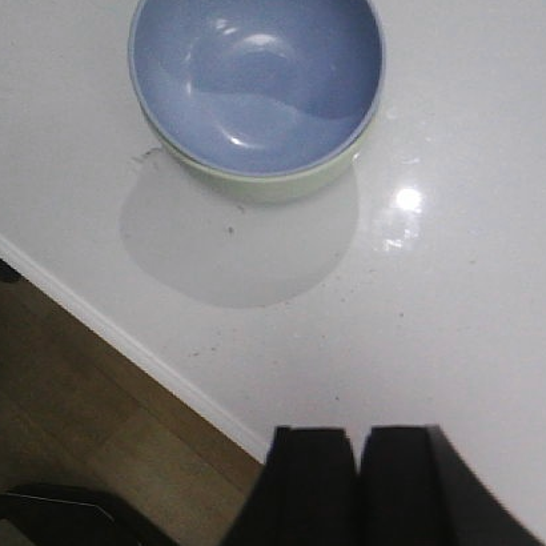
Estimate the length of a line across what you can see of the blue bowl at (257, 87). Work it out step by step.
True size ≈ 13.1 cm
Opposite edges: (133, 86), (380, 86)
Size in the image = 380 - 133 = 247 px
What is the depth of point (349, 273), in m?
0.384
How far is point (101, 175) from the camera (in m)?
0.401
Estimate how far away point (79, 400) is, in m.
1.082
